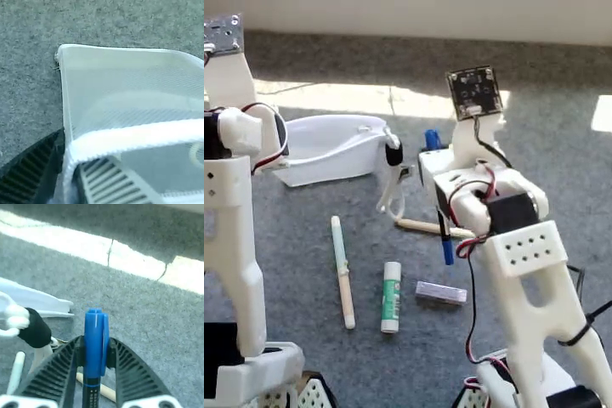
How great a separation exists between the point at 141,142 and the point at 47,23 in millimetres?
221

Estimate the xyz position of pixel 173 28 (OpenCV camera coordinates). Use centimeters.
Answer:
(7.7, -8.0, 30.7)

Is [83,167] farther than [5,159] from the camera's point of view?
No

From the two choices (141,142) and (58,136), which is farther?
(58,136)

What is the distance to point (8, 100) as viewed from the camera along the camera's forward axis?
285 mm

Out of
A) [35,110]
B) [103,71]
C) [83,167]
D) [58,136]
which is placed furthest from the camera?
[35,110]

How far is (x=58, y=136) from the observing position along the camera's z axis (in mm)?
131

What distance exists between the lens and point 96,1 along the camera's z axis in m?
0.297

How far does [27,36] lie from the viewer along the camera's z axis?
287mm

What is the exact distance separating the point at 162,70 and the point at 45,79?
0.398 ft

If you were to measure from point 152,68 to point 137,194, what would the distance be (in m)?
0.207

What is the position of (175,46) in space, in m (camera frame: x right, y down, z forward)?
(0.079, -0.060, 0.307)

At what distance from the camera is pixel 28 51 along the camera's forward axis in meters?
0.288

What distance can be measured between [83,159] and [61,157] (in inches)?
0.70

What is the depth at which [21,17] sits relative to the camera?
28.7 centimetres

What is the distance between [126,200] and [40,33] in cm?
23.9

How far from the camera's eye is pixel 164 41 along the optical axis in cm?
30.6

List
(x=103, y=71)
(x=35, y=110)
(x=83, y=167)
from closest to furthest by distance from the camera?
(x=83, y=167) → (x=103, y=71) → (x=35, y=110)

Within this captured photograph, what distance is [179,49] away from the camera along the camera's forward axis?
0.308m

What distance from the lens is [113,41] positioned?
299 millimetres

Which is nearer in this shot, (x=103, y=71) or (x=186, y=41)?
(x=103, y=71)

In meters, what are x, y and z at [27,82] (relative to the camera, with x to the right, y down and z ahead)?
(-0.080, -0.020, 0.287)

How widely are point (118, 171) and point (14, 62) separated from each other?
220 millimetres
